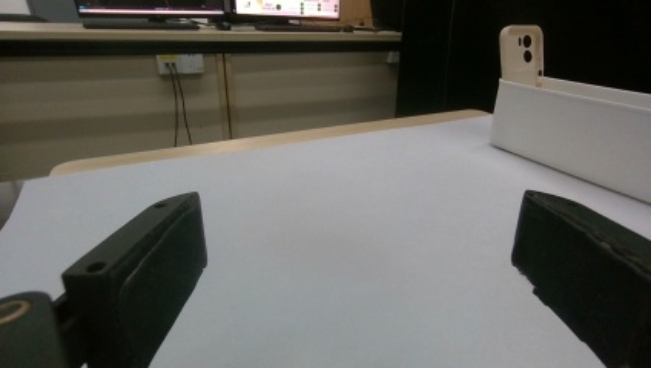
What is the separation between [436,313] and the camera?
0.706 ft

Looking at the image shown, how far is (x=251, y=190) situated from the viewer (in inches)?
13.55

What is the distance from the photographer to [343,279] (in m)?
0.239

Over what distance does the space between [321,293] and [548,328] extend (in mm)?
146

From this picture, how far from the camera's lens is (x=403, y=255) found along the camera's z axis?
0.266 m

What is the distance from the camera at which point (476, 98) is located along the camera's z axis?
1.389 meters

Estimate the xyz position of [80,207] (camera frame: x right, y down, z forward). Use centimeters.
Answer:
(-22.4, 2.1, 30.2)

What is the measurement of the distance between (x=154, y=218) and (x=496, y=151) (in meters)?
0.490

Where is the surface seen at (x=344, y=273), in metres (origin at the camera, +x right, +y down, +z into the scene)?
(0.014, 0.065, 0.245)

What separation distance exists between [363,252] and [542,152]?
0.310 meters

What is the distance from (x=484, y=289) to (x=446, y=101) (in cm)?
145.6

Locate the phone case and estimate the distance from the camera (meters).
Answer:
(522, 51), 0.474 meters

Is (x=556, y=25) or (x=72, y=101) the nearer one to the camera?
(x=556, y=25)

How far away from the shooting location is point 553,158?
416mm

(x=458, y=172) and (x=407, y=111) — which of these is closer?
(x=458, y=172)

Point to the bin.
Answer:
[571, 138]

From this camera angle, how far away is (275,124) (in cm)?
165.0

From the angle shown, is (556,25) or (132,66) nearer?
(556,25)

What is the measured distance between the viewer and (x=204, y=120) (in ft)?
4.780
